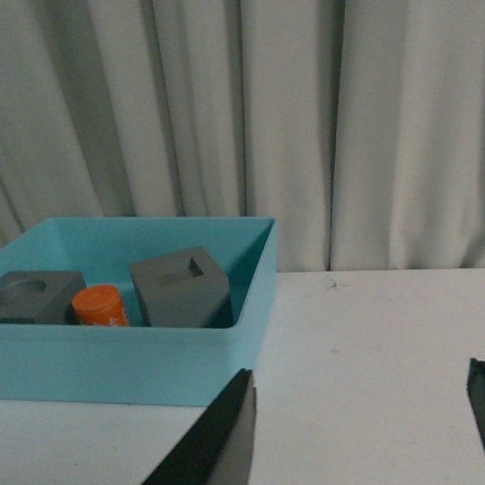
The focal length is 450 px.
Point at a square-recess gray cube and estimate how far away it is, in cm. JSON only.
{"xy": [182, 286], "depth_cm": 47.6}
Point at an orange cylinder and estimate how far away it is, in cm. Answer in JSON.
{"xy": [99, 305], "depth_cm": 45.5}
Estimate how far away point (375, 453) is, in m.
0.40
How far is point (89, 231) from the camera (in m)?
0.60
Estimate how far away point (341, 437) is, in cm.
41.2
